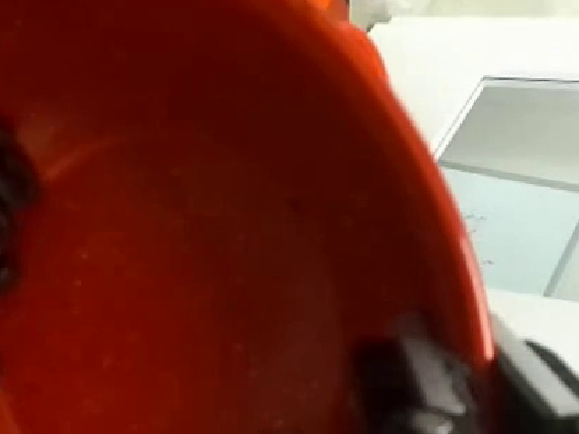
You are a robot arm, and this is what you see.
From the viewpoint of this photo, the red bowl seen at (191, 222) is twenty-one centimetres away.
Looking through the camera, the spot at pixel (244, 325) is about twenty-one centimetres away.
Between the spot at pixel (408, 426) and the spot at pixel (535, 317), the distance is one hundred thirty-six centimetres.
How much farther the spot at pixel (116, 74) is than the spot at pixel (408, 219) from the camera: three centimetres.
The image puts the spot at pixel (535, 317) at a depth of one hundred forty-five centimetres.
The scene depth at the spot at pixel (408, 426) is thirteen centimetres.
The range from the camera to the spot at pixel (170, 299) is twenty-one centimetres.
The z-distance from the camera to the spot at pixel (147, 27) is nineteen centimetres.
